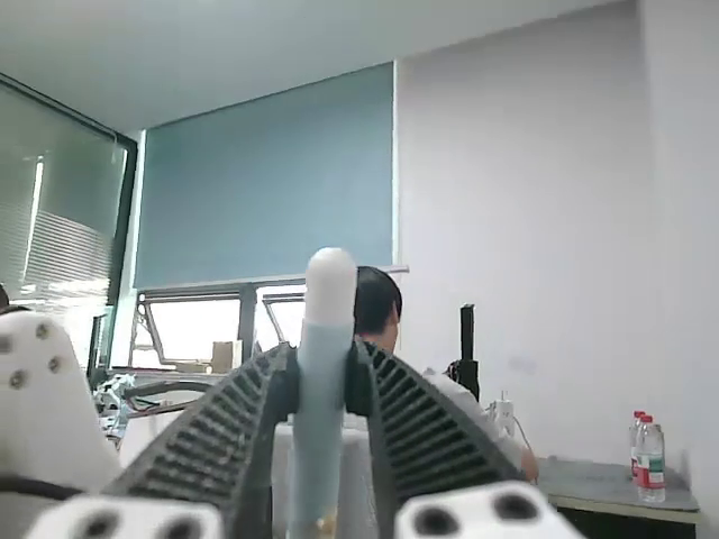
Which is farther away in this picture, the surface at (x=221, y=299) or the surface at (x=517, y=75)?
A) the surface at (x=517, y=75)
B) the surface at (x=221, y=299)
B
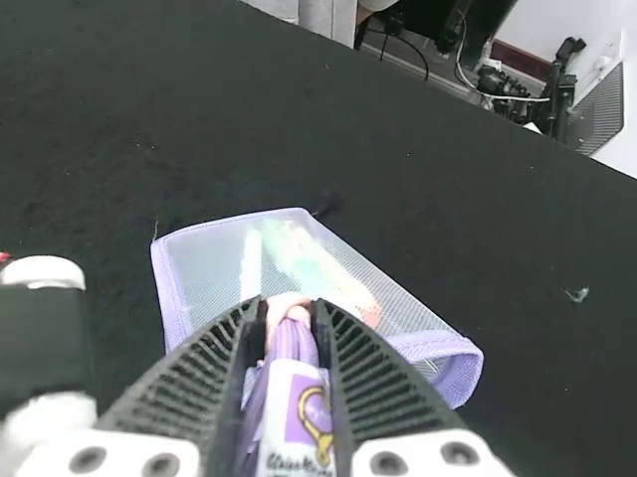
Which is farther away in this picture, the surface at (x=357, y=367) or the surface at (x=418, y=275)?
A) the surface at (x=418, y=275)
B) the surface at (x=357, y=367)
A
